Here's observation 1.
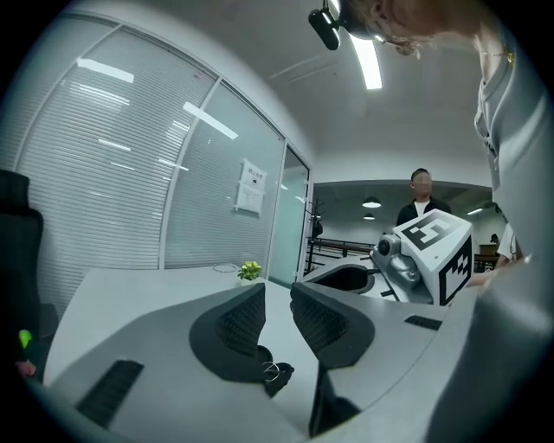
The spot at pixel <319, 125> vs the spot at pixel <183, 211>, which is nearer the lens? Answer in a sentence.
From the camera's viewpoint, the closer of the spot at pixel <319, 125> and the spot at pixel <183, 211> is the spot at pixel <183, 211>.
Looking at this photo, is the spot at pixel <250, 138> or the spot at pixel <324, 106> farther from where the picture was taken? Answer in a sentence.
Between the spot at pixel <250, 138> and the spot at pixel <324, 106>, the object deeper in the scene is the spot at pixel <324, 106>.
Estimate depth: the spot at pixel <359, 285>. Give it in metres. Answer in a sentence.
Along the camera's viewing axis, the spot at pixel <359, 285> is 0.140 meters out.
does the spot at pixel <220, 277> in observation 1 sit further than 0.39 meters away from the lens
Yep
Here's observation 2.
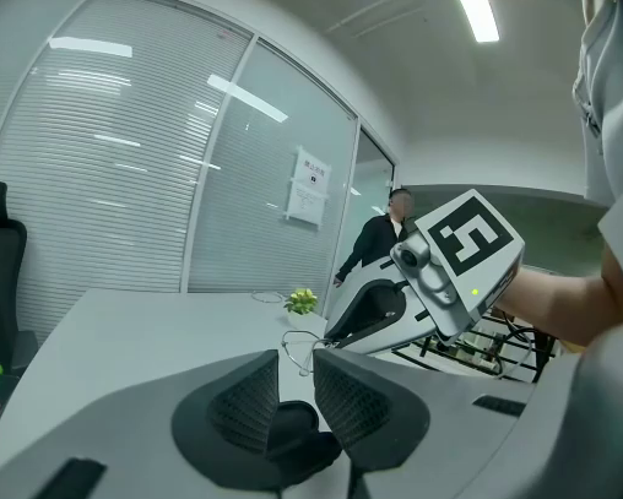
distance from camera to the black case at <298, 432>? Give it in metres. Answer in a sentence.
Measured from the camera, the black case at <298, 432> is 0.223 meters away.
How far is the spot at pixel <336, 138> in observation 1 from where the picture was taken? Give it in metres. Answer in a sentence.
Seen from the camera, the spot at pixel <336, 138> in observation 1 lies at a depth of 2.285 meters.
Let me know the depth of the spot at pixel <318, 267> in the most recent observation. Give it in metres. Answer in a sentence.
The distance between the camera and the spot at pixel <318, 267> in the most recent observation comes out to 1.385 meters.
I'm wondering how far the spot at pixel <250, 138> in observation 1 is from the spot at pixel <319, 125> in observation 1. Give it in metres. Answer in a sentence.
A straight line from the spot at pixel <319, 125> in observation 1 to the spot at pixel <250, 138> in observation 1 would be 2.319 meters long.
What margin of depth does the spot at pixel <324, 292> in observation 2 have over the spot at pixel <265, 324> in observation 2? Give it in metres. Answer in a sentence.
The additional distance from the camera to the spot at pixel <324, 292> in observation 2, beyond the spot at pixel <265, 324> in observation 2, is 0.832 meters.
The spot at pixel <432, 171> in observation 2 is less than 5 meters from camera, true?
Yep
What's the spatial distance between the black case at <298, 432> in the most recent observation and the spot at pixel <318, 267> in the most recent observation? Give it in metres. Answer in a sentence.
Between the black case at <298, 432> in the most recent observation and the spot at pixel <318, 267> in the most recent observation, the distance is 1.175 meters.
